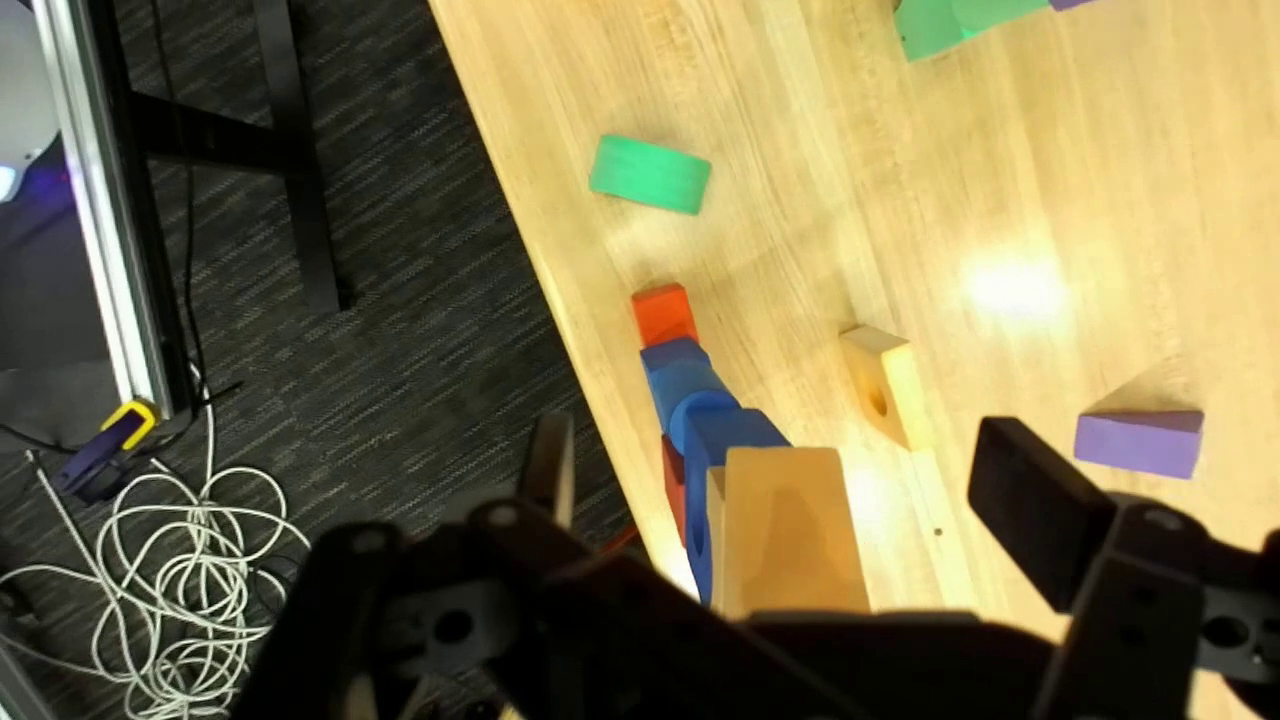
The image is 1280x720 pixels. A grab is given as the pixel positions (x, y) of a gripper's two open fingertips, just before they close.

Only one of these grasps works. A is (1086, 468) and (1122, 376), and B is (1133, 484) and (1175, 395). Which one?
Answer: B

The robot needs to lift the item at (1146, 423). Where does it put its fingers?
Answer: [[1148, 480], [1159, 401]]

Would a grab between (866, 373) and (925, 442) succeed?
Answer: No

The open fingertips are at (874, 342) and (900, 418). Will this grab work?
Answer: No

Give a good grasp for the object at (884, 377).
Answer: [[845, 406], [935, 374]]

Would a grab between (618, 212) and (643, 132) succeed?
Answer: Yes

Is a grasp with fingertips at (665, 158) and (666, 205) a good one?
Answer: No

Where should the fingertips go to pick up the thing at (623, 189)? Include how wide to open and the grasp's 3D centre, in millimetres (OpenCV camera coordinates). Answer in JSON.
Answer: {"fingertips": [[638, 219], [658, 135]], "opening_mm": 58, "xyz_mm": [5, -126, 505]}

